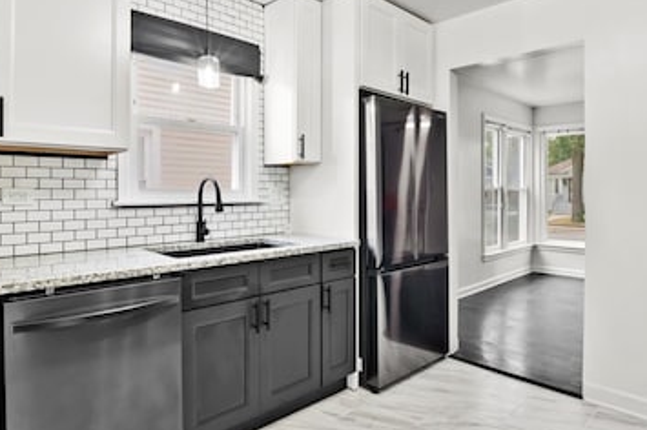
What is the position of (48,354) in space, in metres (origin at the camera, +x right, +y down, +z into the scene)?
(-1.02, 0.51, 1.69)

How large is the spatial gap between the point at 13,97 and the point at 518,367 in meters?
3.55

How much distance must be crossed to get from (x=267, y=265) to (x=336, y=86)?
53.4 inches

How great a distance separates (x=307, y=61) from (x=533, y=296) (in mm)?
4325

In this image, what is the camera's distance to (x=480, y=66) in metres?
3.61

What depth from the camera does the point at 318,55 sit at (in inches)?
126

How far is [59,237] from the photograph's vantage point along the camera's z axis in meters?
2.35

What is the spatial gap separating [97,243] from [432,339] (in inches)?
94.4

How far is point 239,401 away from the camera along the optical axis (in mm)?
2421

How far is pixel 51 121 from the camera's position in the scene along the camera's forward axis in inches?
77.3

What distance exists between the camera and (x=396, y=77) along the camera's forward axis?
132 inches

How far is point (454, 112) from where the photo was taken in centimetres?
385

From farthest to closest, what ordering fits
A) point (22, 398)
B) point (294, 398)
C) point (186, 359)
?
point (294, 398)
point (186, 359)
point (22, 398)

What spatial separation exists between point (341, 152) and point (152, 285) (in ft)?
5.25

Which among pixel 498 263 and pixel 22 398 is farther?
pixel 498 263

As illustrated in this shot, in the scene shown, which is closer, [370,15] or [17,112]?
[17,112]

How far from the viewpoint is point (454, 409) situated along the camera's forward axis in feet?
9.48

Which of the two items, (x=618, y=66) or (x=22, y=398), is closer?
(x=22, y=398)

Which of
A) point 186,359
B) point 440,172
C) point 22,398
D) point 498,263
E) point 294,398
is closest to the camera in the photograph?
point 22,398

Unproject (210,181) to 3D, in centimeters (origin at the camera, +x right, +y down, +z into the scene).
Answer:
(-73, -22, 292)

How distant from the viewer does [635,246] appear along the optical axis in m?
2.90

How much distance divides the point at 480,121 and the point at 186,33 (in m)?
4.40

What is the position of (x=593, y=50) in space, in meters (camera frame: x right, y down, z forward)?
(1.66, -1.03, 2.98)
